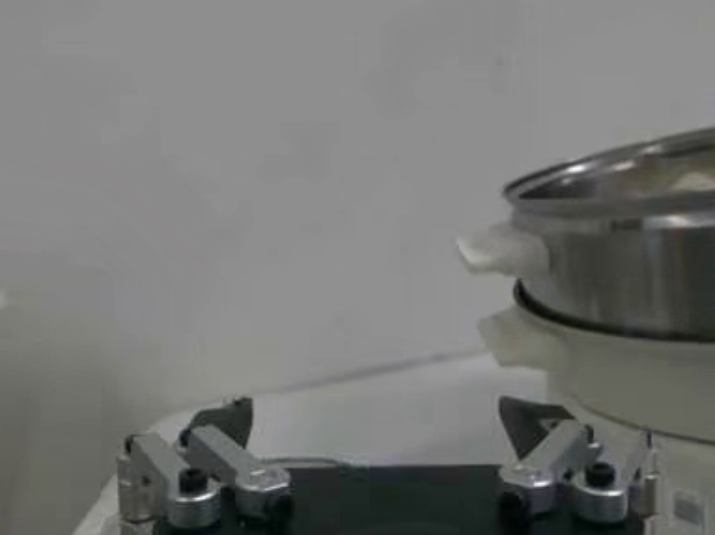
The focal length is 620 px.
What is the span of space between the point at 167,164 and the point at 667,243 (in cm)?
56.0

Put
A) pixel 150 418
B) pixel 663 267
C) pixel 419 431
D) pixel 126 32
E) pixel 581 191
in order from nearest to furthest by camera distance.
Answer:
pixel 663 267
pixel 581 191
pixel 419 431
pixel 126 32
pixel 150 418

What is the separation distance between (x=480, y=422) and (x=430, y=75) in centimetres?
37.0

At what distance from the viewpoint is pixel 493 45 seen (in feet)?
2.184

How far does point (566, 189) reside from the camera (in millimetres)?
478

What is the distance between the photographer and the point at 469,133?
687 millimetres

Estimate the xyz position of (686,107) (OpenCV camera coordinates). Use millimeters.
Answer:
(360, -176, 673)

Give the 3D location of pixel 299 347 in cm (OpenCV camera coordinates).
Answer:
(-7.1, 9.7, 74.6)

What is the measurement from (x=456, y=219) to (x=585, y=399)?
1.255ft

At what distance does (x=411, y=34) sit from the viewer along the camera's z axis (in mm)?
664

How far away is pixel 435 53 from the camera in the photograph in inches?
26.31

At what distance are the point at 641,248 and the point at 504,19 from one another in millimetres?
451

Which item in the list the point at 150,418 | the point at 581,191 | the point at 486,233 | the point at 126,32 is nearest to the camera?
the point at 486,233

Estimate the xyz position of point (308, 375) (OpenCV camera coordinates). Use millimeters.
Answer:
(-60, 133, 754)

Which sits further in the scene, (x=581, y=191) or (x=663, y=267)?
(x=581, y=191)

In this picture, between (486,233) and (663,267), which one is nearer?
(663,267)

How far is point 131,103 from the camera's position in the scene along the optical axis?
681 mm

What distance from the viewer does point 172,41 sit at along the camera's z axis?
66.7cm

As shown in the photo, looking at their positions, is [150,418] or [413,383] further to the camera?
[150,418]

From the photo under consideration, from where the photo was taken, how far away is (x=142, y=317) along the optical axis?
738 millimetres

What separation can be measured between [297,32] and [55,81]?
0.278 meters

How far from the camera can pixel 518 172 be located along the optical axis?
69.7 centimetres

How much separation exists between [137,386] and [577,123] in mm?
608
